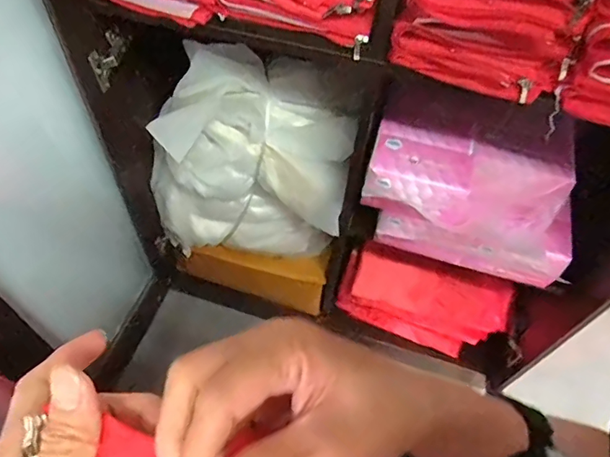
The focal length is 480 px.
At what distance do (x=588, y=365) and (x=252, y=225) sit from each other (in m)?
1.20

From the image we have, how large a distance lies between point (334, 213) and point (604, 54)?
1.412 ft

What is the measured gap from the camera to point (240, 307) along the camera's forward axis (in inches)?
47.63

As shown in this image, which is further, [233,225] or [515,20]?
[233,225]

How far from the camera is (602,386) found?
1538 mm

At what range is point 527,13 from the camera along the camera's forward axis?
481 millimetres

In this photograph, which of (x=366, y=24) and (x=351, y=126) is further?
(x=351, y=126)

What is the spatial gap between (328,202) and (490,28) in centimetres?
37.4

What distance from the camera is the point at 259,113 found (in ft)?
2.46

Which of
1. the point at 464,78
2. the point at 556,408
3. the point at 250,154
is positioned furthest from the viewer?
the point at 556,408

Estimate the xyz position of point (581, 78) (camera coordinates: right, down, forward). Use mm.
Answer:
(295, -161, 521)

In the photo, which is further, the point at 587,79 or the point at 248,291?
the point at 248,291

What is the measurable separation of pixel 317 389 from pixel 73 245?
953mm

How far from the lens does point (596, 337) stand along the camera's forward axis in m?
1.44

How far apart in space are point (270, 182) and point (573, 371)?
4.234ft

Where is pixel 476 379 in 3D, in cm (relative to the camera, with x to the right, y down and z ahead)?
(38.8, 34.3, 109.6)

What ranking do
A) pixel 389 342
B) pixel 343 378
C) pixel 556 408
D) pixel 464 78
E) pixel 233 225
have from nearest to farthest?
pixel 343 378, pixel 464 78, pixel 233 225, pixel 389 342, pixel 556 408

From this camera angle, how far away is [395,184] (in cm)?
69.2

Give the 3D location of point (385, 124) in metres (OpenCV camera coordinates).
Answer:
(0.123, -0.160, 0.735)

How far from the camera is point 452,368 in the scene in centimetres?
112.0

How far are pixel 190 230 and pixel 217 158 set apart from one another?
0.862 ft

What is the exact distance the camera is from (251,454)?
0.17 metres

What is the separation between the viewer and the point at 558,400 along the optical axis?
161.5cm
